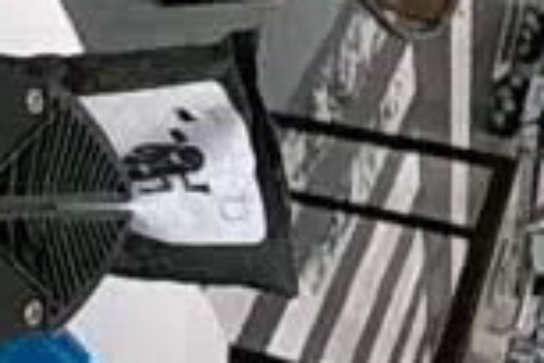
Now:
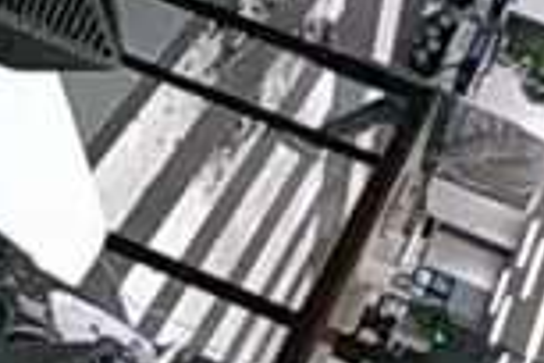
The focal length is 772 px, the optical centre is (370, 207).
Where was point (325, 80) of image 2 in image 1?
[408, 163]
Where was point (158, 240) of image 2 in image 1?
[275, 343]
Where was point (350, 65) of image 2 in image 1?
[429, 147]
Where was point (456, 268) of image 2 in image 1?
out of view
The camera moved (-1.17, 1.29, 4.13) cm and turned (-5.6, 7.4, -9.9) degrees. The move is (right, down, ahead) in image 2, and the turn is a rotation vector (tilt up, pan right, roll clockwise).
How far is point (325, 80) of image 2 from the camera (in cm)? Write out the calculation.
Match in image 1: (408, 163)
Lens distortion: small
Without the rotation = (408, 163) rotated by (5.6, -7.4, 9.9) degrees = (322, 85)
Shift in y = 85 - 80 = 5 px, too small to triangulate
Depth by eye ≈ 485.2 cm
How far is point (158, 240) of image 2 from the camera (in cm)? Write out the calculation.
Match in image 1: (275, 343)
Lens distortion: small
Without the rotation = (275, 343) rotated by (5.6, -7.4, 9.9) degrees = (158, 242)
Shift in y = 242 - 240 = 2 px, too small to triangulate
Depth by eye ≈ 315.6 cm
